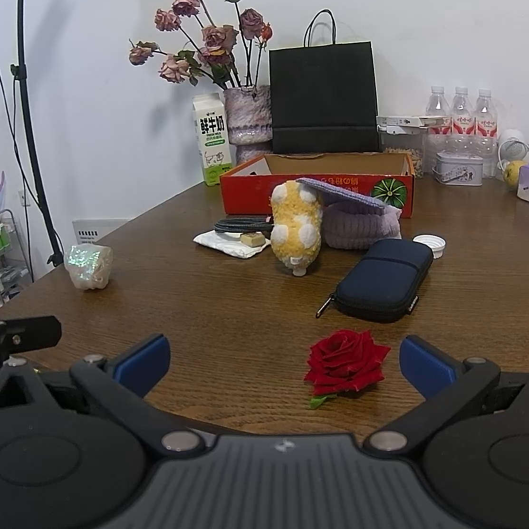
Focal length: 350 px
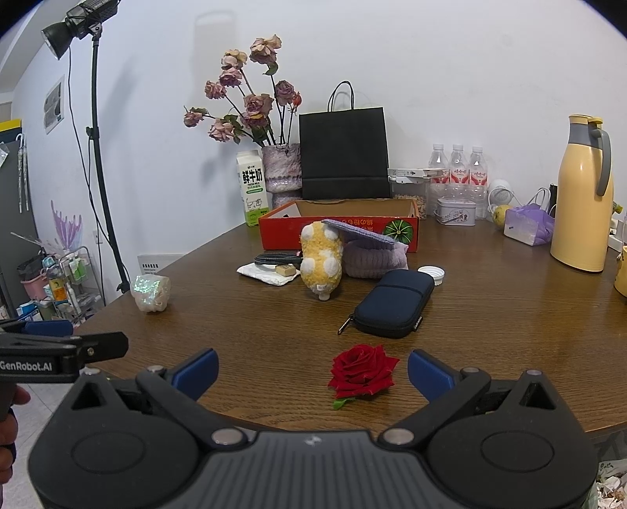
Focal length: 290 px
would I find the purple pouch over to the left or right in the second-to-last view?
right
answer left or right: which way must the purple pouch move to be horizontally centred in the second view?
left
